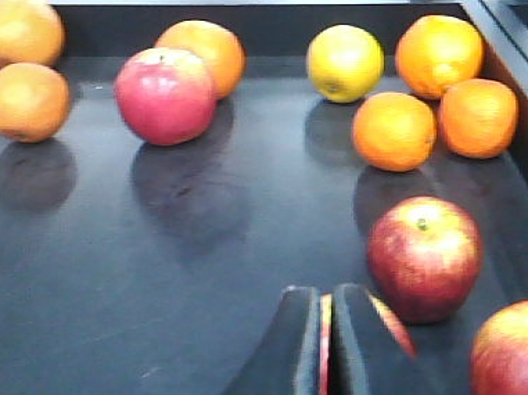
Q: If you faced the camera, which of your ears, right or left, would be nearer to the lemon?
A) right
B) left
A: B
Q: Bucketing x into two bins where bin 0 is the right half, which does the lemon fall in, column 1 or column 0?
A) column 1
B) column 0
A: B
